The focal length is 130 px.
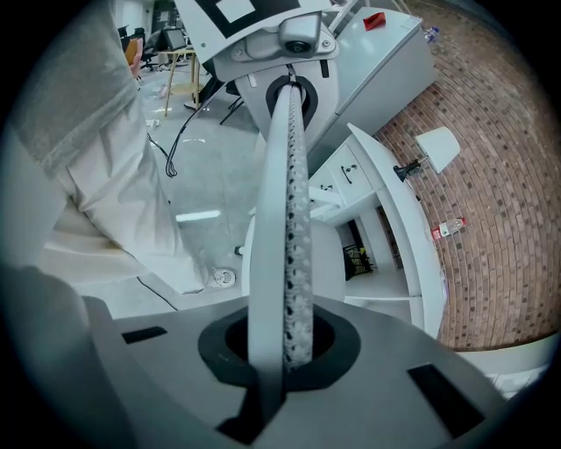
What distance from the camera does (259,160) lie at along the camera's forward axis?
1139 millimetres

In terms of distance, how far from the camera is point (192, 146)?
91.0 cm

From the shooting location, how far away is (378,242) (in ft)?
2.93

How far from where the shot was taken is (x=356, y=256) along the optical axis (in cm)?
119.8

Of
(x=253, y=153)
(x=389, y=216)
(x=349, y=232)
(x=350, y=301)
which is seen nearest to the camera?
(x=389, y=216)

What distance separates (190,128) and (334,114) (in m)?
1.29

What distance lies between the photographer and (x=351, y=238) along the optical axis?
1287mm

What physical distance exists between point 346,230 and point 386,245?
0.49 meters

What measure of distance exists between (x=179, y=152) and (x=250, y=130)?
0.77 m

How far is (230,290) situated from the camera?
2.373ft

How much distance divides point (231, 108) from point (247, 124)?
1.325 ft

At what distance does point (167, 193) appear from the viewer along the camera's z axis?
28.82 inches

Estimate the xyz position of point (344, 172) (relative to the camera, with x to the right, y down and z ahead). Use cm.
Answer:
(32.5, -28.7, 64.4)

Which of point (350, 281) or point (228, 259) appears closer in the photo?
point (228, 259)

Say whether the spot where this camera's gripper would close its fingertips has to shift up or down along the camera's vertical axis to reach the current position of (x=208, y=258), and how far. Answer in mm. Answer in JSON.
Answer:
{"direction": "down", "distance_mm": 146}

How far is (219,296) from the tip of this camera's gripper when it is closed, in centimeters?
78.4

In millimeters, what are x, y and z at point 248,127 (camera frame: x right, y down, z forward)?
(-389, -1094, 1246)

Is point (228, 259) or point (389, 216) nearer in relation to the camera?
point (389, 216)

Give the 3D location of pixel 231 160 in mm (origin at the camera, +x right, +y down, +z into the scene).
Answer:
(-441, -555, 1020)

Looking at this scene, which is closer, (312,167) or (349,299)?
(349,299)

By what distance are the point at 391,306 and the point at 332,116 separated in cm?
144.7

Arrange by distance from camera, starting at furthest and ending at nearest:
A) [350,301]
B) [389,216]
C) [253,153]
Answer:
[253,153] > [350,301] > [389,216]

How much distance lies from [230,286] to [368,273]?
111.0 cm

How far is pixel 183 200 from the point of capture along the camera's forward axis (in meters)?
0.77

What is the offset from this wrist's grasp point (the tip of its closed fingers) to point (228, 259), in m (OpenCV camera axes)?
(-0.339, 0.156, 0.673)

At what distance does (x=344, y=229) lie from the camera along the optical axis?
128.5 cm

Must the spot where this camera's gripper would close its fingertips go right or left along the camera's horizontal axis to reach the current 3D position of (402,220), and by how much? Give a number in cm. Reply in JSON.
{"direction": "right", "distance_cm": 45.4}
